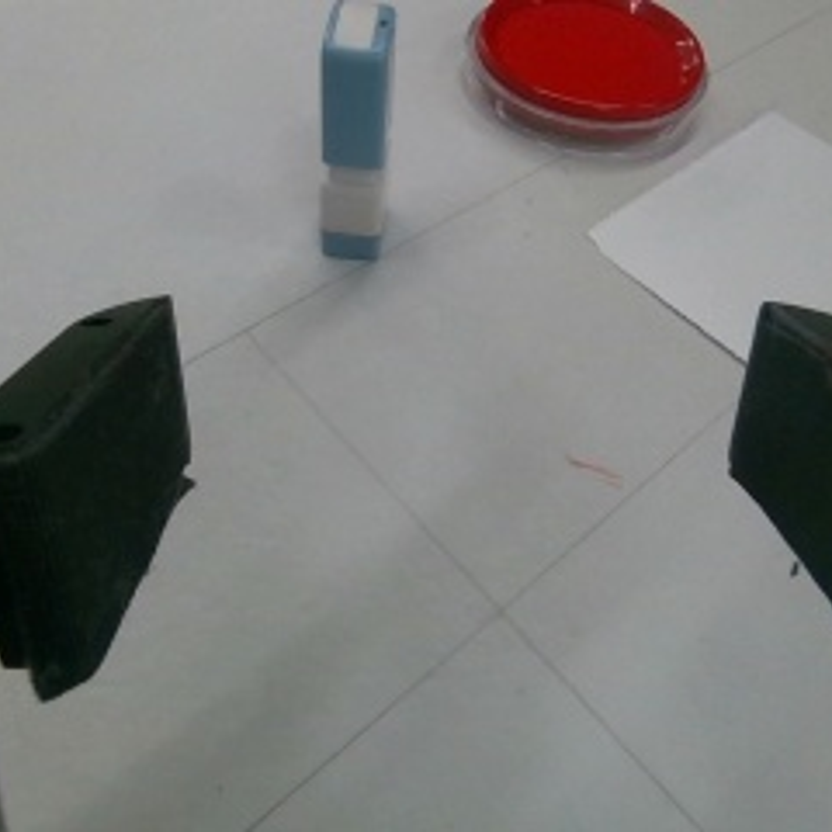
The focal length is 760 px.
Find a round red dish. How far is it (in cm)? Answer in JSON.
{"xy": [598, 60], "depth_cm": 24.4}
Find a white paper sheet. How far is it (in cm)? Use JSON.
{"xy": [778, 223], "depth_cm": 22.6}
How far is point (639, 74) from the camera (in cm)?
24.2
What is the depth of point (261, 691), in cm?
14.2
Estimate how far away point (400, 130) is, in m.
0.237
